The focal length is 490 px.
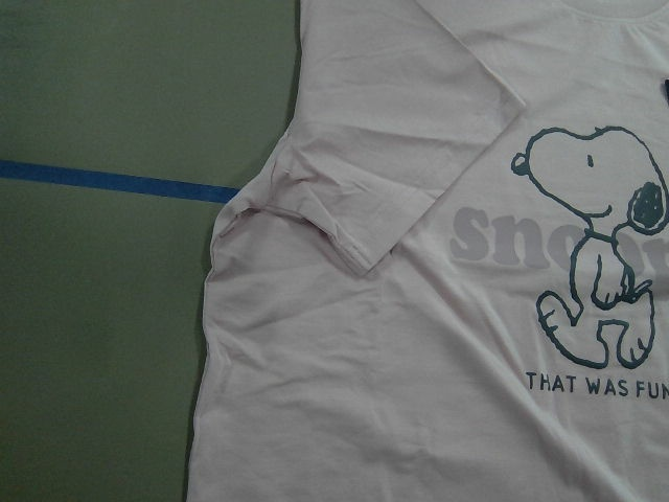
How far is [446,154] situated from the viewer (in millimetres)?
321

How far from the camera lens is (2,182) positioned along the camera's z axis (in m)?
0.27

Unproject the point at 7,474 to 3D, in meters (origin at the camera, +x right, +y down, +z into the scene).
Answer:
(-0.164, 0.111, 0.242)

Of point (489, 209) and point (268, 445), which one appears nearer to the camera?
point (268, 445)

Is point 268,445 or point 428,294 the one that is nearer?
point 268,445

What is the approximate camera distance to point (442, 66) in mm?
335

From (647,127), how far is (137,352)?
1.246 feet

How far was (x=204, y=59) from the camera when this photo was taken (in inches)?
11.99

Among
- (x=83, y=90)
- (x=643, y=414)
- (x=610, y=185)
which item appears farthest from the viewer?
(x=610, y=185)

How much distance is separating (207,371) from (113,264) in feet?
0.26

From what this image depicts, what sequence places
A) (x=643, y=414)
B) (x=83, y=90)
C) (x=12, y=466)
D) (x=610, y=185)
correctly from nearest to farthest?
(x=12, y=466)
(x=83, y=90)
(x=643, y=414)
(x=610, y=185)

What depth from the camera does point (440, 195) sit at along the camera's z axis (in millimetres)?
313

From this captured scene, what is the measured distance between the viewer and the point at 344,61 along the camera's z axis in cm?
32.2

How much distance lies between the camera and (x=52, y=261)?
0.873 ft

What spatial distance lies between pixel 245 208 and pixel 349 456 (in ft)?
0.50

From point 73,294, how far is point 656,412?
0.36 m

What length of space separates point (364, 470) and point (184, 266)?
0.15m

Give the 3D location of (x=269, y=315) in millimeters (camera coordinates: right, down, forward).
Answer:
(-38, 35, 278)

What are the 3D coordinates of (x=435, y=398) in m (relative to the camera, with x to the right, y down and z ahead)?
(0.059, 0.085, 0.285)

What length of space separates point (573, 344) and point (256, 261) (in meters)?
0.21

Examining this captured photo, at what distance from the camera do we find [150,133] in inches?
11.37

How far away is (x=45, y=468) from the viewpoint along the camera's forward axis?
0.806 ft
